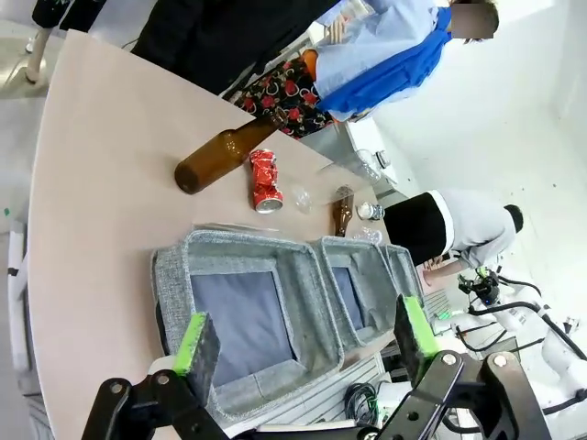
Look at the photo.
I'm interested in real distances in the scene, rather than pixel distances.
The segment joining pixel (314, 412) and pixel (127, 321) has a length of 0.582 metres.
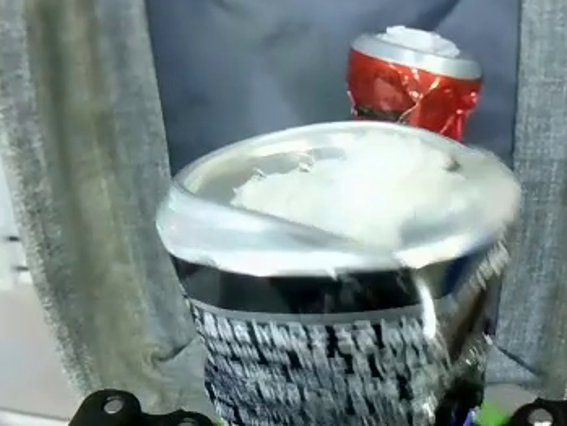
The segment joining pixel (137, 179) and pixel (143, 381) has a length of 0.107 metres.
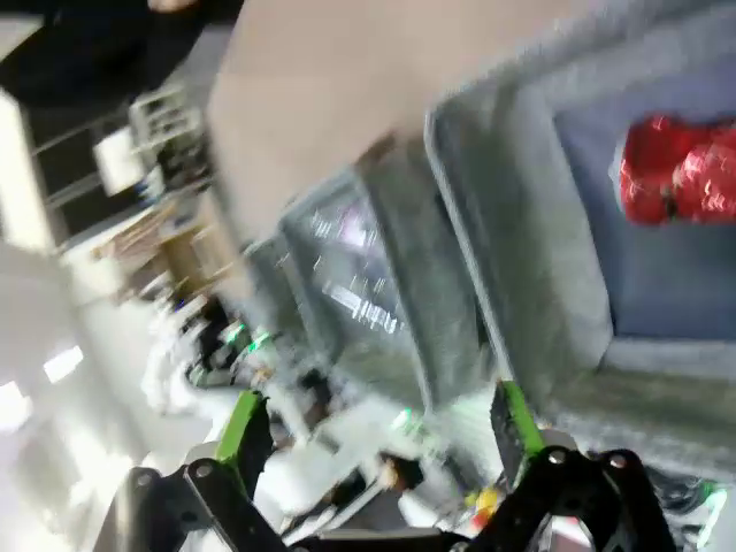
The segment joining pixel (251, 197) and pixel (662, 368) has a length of 0.863 metres.
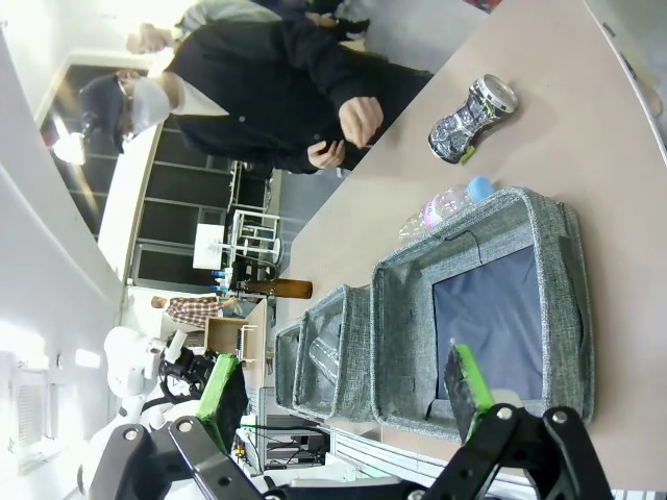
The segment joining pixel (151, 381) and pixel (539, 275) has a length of 0.863 metres.
